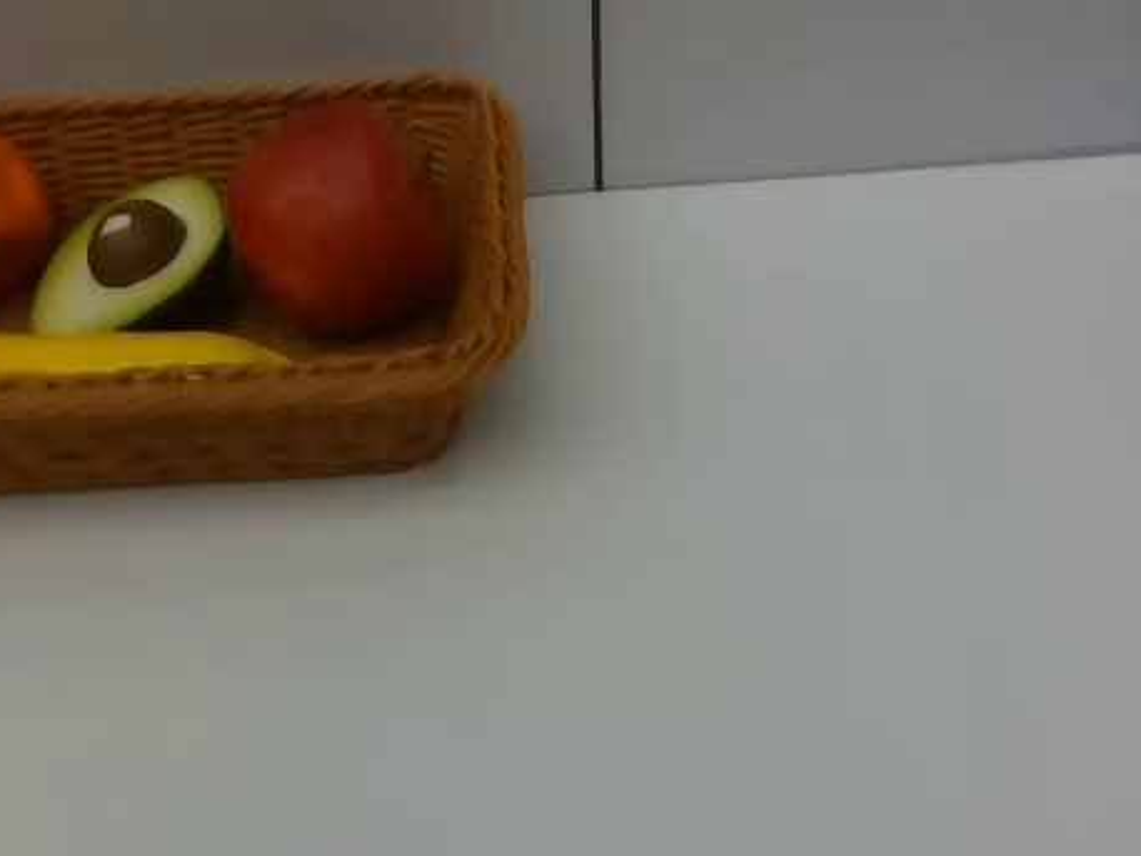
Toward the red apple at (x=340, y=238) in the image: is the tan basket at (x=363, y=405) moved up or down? up
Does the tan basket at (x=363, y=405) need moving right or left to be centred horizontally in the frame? right
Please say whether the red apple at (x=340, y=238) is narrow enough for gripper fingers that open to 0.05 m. No
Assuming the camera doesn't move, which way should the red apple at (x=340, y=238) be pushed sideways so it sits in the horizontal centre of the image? right
